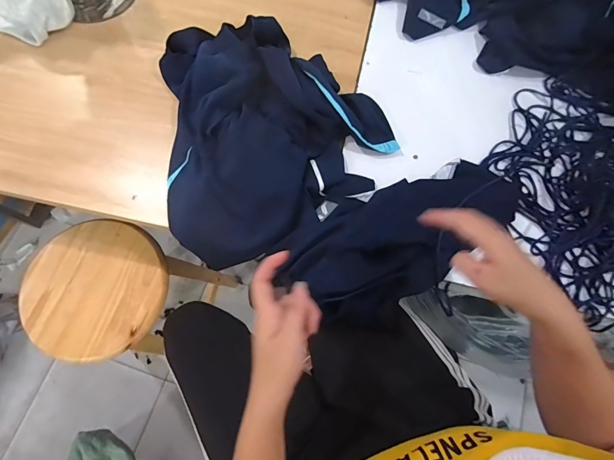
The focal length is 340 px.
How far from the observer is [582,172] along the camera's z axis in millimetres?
599

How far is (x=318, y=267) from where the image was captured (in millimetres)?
526

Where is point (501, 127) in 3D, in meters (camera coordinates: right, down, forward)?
(0.389, -0.204, 0.681)

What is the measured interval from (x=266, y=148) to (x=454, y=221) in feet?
1.042

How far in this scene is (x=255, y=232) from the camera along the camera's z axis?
1.857 feet

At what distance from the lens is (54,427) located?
1.160 metres

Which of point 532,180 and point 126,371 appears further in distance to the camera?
point 126,371

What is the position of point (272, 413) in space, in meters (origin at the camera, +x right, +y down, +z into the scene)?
(-0.033, 0.176, 0.326)

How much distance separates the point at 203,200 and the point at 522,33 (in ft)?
2.234

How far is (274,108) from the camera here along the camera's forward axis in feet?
1.990

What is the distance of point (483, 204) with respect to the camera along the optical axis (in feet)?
1.950

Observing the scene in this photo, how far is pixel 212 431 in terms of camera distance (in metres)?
0.528

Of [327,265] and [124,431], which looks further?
[124,431]

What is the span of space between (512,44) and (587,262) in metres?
0.435

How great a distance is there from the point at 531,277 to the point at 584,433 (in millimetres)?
188

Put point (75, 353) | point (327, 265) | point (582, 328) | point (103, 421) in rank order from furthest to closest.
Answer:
point (103, 421) → point (75, 353) → point (327, 265) → point (582, 328)

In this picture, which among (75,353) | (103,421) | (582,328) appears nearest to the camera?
(582,328)

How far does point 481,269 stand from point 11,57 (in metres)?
0.937

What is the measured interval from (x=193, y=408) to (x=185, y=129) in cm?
47.9

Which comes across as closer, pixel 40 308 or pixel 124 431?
pixel 40 308

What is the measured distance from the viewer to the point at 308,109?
1.909ft

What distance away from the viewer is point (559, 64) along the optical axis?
0.677 metres

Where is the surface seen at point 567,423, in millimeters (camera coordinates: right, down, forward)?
(286, 213, 375)
